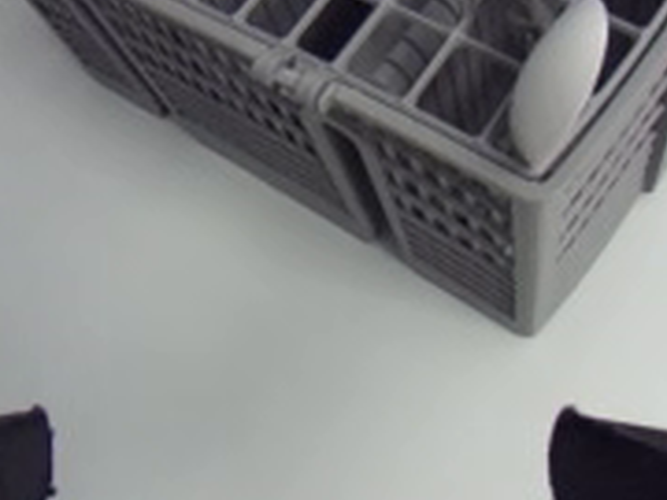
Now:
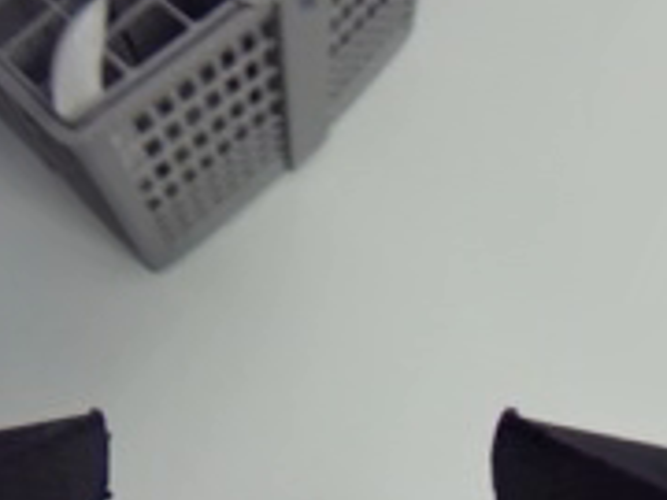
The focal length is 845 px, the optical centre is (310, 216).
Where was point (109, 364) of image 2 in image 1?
[486, 450]
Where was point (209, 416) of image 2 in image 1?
hidden
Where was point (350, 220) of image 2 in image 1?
out of view
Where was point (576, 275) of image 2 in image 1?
out of view
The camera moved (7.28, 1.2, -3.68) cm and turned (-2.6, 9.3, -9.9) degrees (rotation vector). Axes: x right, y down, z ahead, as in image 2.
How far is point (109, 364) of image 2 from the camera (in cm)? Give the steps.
Match in image 1: (486, 450)
Lens distortion: too large to triangulate
Estimated depth ≈ 29.2 cm
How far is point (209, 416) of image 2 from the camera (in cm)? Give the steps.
Match in image 1: hidden, so can't triangulate
Estimated depth ≈ 28.4 cm
